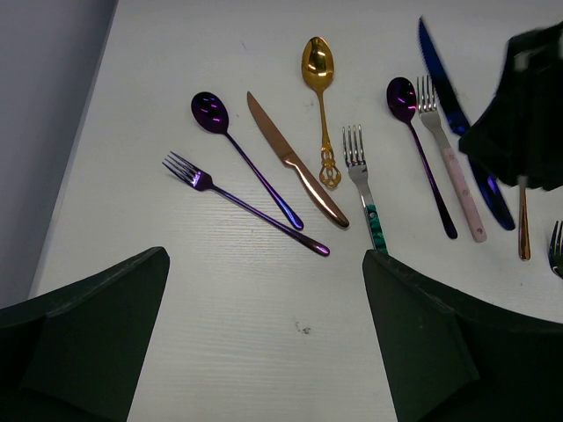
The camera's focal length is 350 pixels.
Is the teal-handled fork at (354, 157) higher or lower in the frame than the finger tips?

Higher.

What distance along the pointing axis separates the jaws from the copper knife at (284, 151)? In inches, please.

9.4 in.

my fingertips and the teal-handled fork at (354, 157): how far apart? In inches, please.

11.5 in.

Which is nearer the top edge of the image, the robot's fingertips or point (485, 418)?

The robot's fingertips.

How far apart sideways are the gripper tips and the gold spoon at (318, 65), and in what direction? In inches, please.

2.1 in to the right.

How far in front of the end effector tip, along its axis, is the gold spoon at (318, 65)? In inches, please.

13.3 in.

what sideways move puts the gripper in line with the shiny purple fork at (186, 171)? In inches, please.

4.0 in to the left.

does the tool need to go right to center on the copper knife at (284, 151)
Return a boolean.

True

